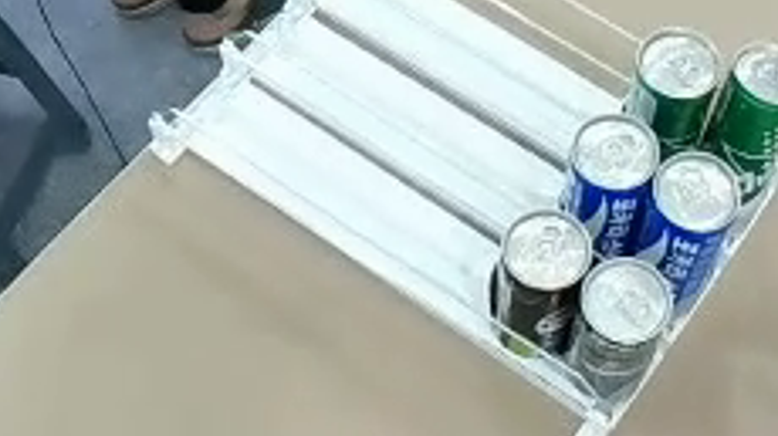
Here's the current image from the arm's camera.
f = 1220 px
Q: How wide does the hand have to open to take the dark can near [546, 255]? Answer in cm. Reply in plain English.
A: About 4.8 centimeters, judging by the image.
